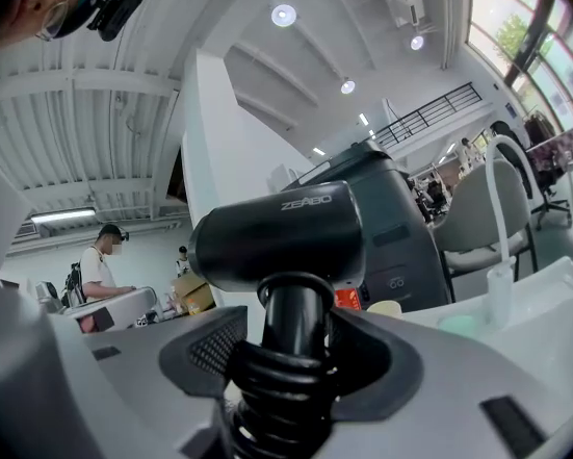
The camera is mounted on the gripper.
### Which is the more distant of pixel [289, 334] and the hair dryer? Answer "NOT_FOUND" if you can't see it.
the hair dryer

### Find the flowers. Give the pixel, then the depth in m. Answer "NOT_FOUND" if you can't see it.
NOT_FOUND

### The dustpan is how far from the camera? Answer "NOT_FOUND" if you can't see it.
NOT_FOUND

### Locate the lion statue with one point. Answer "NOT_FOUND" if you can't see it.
NOT_FOUND

